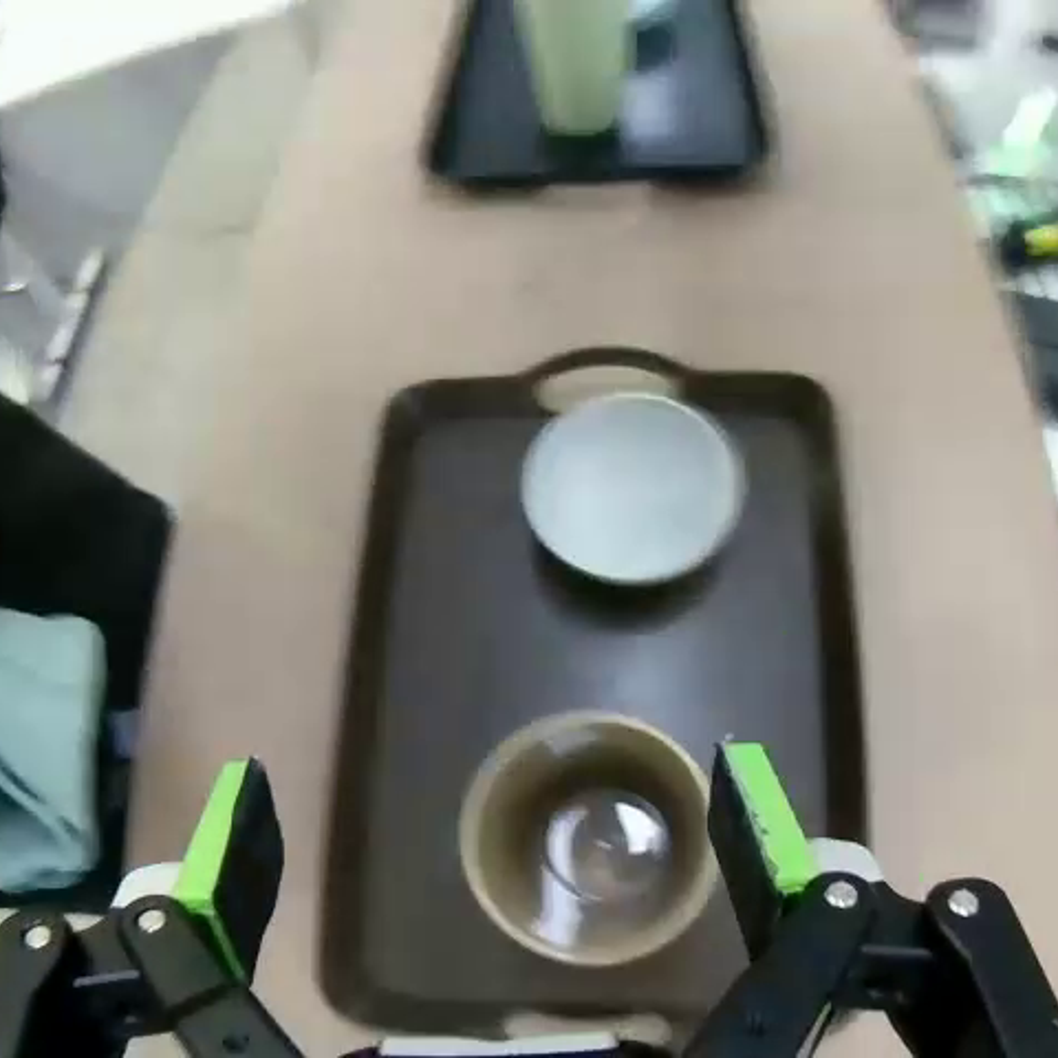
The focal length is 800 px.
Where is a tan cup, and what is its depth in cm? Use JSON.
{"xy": [583, 832], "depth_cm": 41.0}
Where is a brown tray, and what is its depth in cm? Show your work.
Location: (481, 638)
Opposite edges: (346, 683), (859, 704)
Size in pixels = √((859 − 346)² + (704 − 683)²) = 513 px
Physical size ≈ 28.7 cm
Depth = focal length × physical size ÷ size in pixels = 800 × 28.7 ÷ 513 = 44.8 cm
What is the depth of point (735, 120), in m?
0.612
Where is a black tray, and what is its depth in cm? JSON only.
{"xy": [691, 115], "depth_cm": 61.8}
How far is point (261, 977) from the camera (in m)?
0.401
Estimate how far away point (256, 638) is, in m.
0.483
